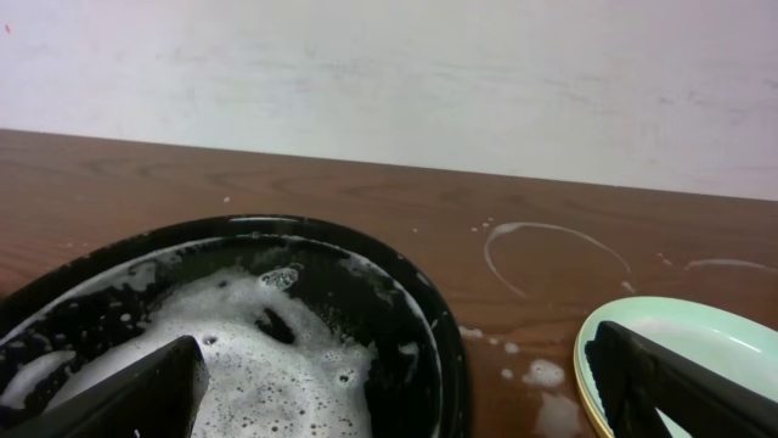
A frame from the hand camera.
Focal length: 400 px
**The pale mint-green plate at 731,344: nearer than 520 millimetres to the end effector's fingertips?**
yes

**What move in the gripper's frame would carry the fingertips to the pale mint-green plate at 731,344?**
278 millimetres to the right, 153 millimetres down, 175 millimetres forward

